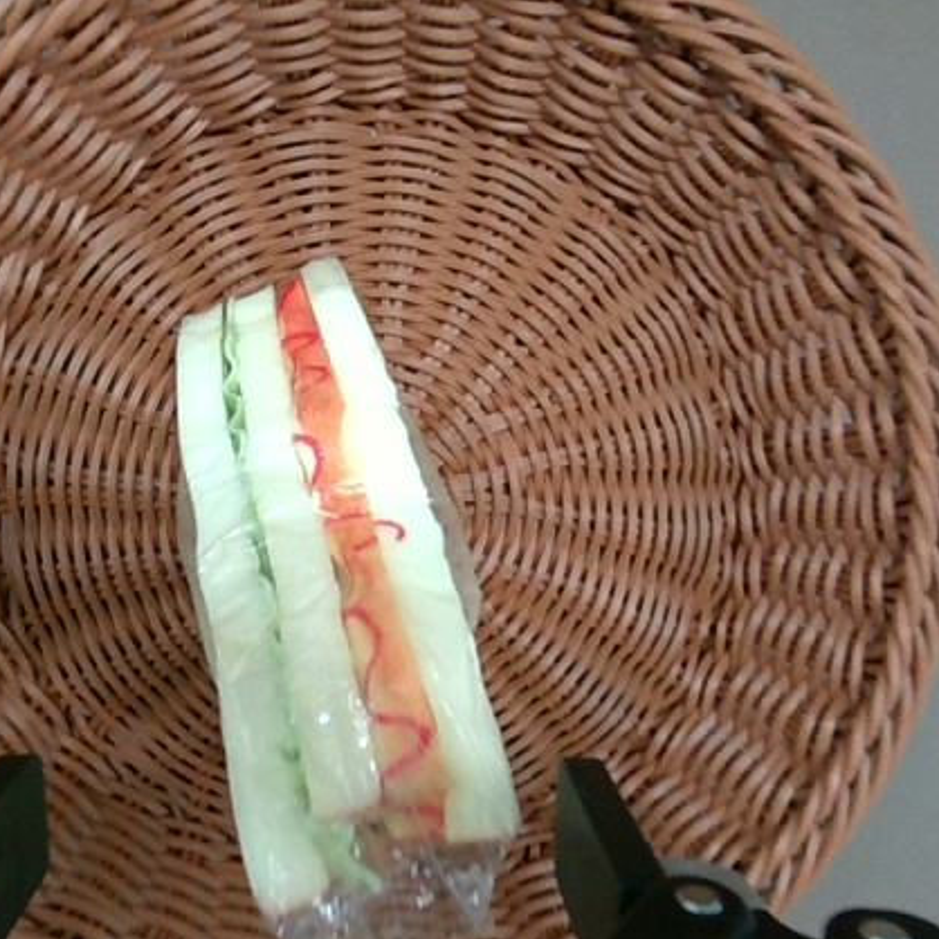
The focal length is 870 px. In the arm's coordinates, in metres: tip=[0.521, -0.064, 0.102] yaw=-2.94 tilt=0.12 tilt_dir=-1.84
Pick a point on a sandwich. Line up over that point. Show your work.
Sandwich: pixel (324, 643)
Spot straight below the gripper: (307, 773)
Offset right in the image ≈ 0.004 m
Offset up in the image ≈ 0.025 m
Image right, in the arm's axes = (cos(yaw), sin(yaw)) = (cos(-2.94), sin(-2.94)) = (-0.980, -0.200)
Image up, in the arm's axes = (-sin(yaw), cos(yaw)) = (0.200, -0.980)
Move = offset right * image right + offset up * image up = 0.004 * (-0.980, -0.200) + 0.025 * (0.200, -0.980) = (0.001, -0.025) m
Target = tip + move = (0.521, -0.064) + (0.001, -0.025) = (0.522, -0.089) m
Length of the move = sqrt(0.001^2 + (-0.025)^2) = 0.025 m
Lined up already (within 0.02 m)? 0.025 >= 0.02, so no
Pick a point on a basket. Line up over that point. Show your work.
Basket: pixel (726, 281)
Spot straight below the gripper: (307, 773)
Offset right in the image ≈ 0.117 m
Offset up in the image ≈ 0.106 m
Image right, in the arm's axes = (cos(yaw), sin(yaw)) = (cos(-2.94), sin(-2.94)) = (-0.980, -0.200)
Image up, in the arm's axes = (-sin(yaw), cos(yaw)) = (0.200, -0.980)
Move = offset right * image right + offset up * image up = 0.117 * (-0.980, -0.200) + 0.106 * (0.200, -0.980) = (-0.093, -0.127) m
Target = tip + move = (0.521, -0.064) + (-0.093, -0.127) = (0.428, -0.191) m
Length of the move = sqrt((-0.093)^2 + (-0.127)^2) = 0.157 m
Lined up already (within 0.02 m)? 0.157 >= 0.02, so no
